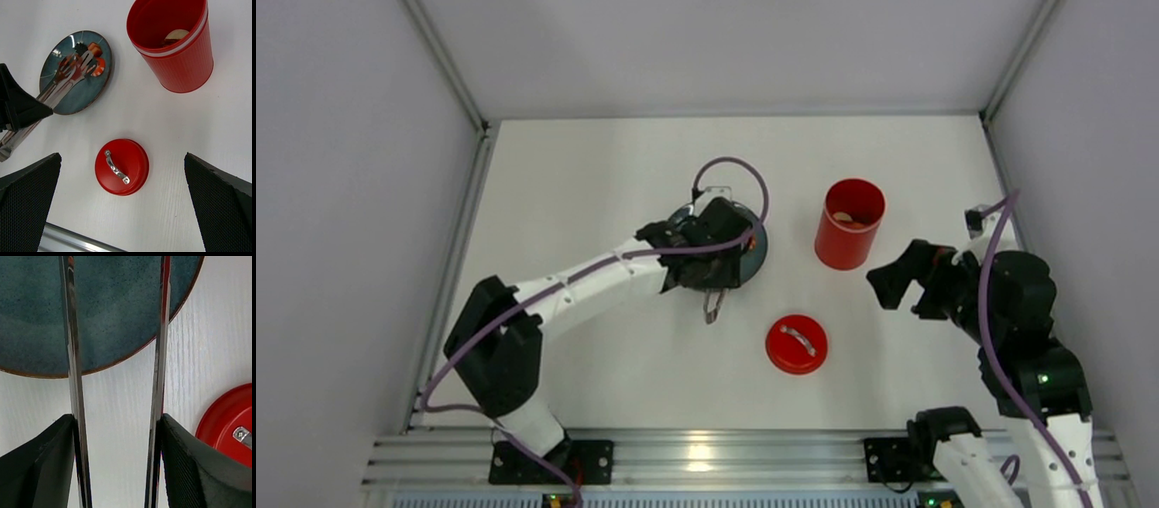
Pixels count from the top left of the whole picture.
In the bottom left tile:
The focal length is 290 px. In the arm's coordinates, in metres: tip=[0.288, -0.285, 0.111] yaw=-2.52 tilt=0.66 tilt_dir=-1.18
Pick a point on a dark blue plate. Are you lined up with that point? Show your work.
Dark blue plate: at (5, 293)
Going straight down, the gripper lands at: (97, 380)
Error right in the image ≈ -0.064 m
Error up in the image ≈ 0.068 m
Image right, in the arm's axes = (cos(yaw), sin(yaw)) = (cos(-2.52), sin(-2.52)) = (-0.813, -0.582)
Image up, in the arm's axes = (-sin(yaw), cos(yaw)) = (0.582, -0.813)
Move = error right × image right + error up × image up = -0.064 × (-0.813, -0.582) + 0.068 × (0.582, -0.813) = (0.092, -0.018) m
Goal = tip + move = (0.288, -0.285) + (0.092, -0.018) = (0.380, -0.303) m
Length of the move = √(0.092² + (-0.018)²) = 0.094 m
Lined up (within 0.02 m)? 0.094 ≥ 0.02, so no
